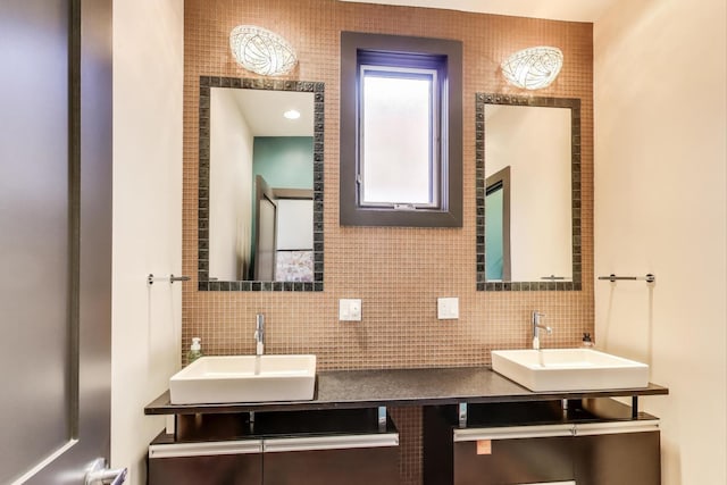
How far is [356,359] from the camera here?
79.0 inches

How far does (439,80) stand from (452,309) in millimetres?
1238

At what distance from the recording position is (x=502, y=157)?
2137 millimetres

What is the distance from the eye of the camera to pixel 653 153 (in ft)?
5.88

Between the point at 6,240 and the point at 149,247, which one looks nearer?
the point at 6,240

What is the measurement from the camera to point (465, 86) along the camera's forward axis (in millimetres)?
2127

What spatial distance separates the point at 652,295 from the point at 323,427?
1.54m

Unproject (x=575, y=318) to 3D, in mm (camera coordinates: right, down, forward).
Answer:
(1142, 410, 2166)

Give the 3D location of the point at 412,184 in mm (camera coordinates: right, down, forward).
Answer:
(270, -317, 2197)

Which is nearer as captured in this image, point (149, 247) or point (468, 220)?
point (149, 247)

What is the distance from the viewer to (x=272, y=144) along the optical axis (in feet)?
6.63

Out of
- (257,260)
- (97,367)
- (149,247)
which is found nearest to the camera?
(97,367)

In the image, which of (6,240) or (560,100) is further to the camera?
(560,100)

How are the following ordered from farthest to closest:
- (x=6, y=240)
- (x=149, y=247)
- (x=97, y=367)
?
1. (x=149, y=247)
2. (x=97, y=367)
3. (x=6, y=240)

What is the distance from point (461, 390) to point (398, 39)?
1.73 meters

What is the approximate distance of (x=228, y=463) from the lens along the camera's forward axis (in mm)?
1480

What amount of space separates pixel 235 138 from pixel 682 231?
2.04 m

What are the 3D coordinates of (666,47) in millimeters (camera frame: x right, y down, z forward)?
(1315, -849, 1745)

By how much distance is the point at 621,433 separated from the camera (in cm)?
165

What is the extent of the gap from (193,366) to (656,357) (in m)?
2.01

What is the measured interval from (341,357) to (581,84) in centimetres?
196

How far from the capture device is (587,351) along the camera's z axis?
2.03 meters

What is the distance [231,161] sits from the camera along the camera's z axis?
201 centimetres
